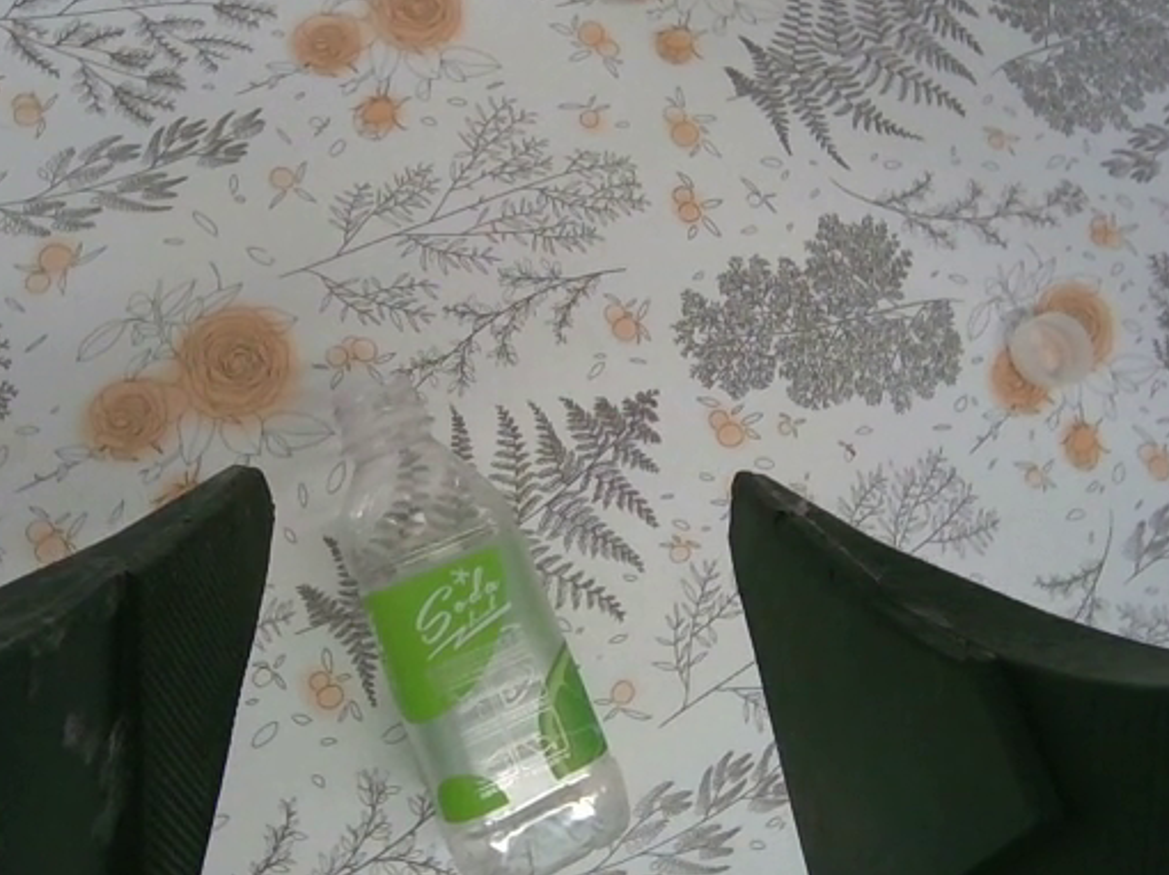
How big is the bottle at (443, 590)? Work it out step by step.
Physical size ≈ 17.4 cm
Endpoints: (360, 389), (558, 868)
Size in pixels = √((558 − 360)² + (868 − 389)²) = 518 px
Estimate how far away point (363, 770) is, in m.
0.310
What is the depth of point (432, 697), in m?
0.265
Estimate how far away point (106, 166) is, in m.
0.346
